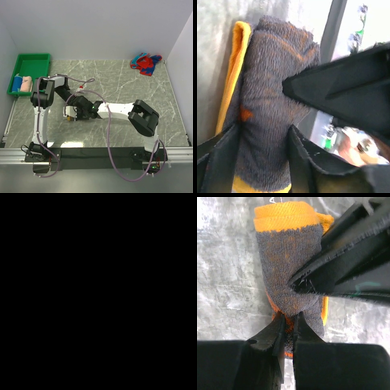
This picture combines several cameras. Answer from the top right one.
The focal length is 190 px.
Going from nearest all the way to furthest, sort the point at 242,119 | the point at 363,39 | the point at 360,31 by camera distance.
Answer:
1. the point at 242,119
2. the point at 360,31
3. the point at 363,39

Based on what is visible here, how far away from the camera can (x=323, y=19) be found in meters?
0.318

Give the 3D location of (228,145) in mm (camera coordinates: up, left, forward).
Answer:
(-29, 39, 108)

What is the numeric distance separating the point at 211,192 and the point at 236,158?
0.058 m

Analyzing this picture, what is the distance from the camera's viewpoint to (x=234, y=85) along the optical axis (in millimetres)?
120

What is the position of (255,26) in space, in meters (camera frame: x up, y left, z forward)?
(0.050, 0.027, 0.135)

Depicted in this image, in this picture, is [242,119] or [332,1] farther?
[332,1]

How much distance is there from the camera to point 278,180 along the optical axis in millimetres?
133

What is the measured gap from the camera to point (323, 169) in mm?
63

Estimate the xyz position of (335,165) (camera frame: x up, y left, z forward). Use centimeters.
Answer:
(-2.6, -1.6, 7.2)

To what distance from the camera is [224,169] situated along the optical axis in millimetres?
100

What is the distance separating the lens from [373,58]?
0.449 ft

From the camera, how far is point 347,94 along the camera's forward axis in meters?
0.138

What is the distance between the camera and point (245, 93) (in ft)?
0.411

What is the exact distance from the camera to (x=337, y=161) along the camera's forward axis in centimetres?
8.0

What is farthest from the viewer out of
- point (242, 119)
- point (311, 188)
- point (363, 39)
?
point (363, 39)

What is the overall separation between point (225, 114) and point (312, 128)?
1.120 ft

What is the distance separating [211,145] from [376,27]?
116.9 centimetres

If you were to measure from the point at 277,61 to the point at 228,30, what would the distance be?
3.7 cm

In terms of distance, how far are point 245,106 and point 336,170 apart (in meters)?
0.078

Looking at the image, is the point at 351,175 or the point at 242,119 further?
the point at 242,119
